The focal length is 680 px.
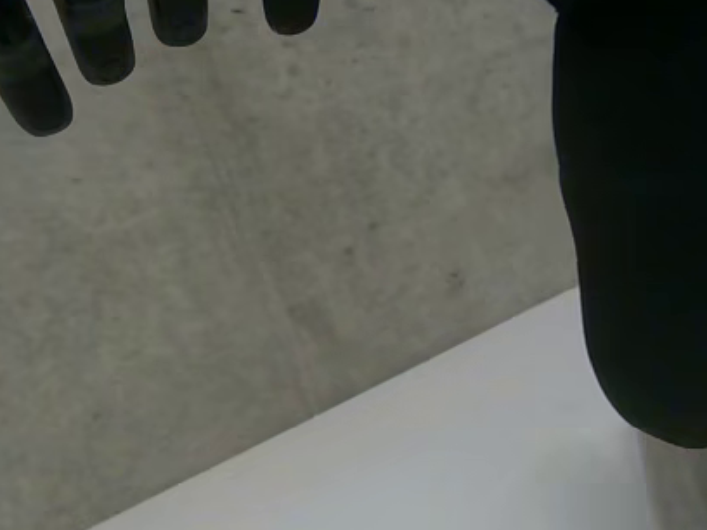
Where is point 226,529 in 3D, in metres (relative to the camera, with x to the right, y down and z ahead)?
(-0.109, 0.226, 0.565)

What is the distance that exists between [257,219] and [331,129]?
0.424ft

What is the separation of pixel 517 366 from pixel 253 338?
0.273 meters

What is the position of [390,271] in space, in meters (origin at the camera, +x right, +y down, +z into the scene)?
(0.041, 0.007, 0.773)

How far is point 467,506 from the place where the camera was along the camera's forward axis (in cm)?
49.1

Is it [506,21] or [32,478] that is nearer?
[32,478]

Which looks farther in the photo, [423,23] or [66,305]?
[423,23]

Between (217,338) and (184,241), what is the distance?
0.345ft

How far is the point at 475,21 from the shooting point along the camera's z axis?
81.2cm

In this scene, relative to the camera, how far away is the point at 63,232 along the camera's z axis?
25.02 inches

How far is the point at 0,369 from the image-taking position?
0.615 m

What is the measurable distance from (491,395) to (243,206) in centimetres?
31.3

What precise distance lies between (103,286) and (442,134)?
413 mm

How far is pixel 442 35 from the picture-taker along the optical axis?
0.795 meters

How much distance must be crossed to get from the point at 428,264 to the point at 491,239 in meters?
0.089

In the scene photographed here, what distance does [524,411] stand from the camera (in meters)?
0.606

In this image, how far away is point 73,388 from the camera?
25.21 inches

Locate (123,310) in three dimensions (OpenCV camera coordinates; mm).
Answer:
(-227, 45, 658)

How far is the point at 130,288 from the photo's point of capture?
66.0cm

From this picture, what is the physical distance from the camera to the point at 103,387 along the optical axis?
2.135 ft

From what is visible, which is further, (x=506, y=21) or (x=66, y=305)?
(x=506, y=21)
